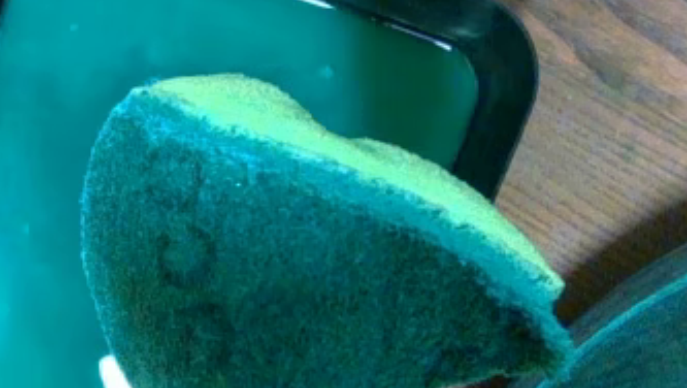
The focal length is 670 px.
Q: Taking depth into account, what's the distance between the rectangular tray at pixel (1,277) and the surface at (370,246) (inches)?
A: 8.5 in
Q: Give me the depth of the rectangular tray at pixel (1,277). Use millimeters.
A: 238 mm
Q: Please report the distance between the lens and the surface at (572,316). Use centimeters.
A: 25.5 cm
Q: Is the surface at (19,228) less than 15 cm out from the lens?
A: no
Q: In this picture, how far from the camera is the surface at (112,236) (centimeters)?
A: 7.4 cm
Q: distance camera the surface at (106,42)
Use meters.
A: 0.238 m
